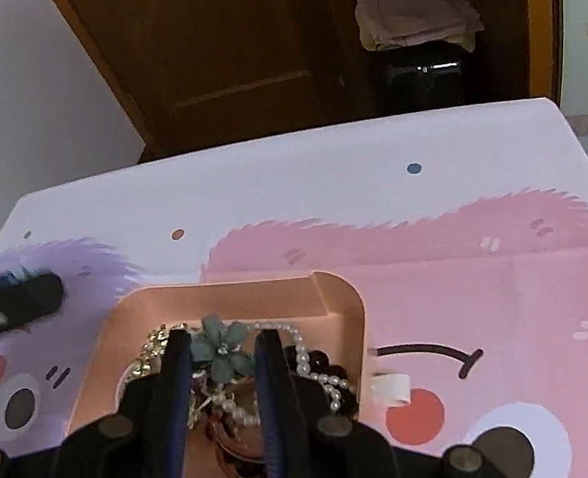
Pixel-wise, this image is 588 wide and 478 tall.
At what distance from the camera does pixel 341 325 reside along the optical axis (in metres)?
0.28

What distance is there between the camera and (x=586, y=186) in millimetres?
288

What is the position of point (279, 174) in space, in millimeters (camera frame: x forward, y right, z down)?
(393, -13, -59)

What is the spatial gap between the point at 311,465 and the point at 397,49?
40.46 inches

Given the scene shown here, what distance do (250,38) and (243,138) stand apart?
1.371 ft

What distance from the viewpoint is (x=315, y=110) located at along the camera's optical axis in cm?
152.9

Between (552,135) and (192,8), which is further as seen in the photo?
(192,8)

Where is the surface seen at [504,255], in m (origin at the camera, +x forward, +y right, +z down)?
(0.278, 0.148, 0.012)

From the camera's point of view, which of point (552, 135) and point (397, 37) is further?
point (397, 37)

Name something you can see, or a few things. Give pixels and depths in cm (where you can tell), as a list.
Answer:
- blue flower clip (225, 344)
- pearl strand (292, 333)
- table (540, 237): 27.6 cm
- pink tray (335, 298): 26.8 cm

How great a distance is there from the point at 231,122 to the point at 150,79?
34.7 cm

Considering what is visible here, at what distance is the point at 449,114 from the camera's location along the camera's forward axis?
38.0 cm

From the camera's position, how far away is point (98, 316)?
34.4cm

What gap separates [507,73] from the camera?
777 mm

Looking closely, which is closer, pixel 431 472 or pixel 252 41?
pixel 431 472

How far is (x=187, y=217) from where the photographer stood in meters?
0.39

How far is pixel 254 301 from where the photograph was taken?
0.918 feet

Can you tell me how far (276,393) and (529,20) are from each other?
73.9cm
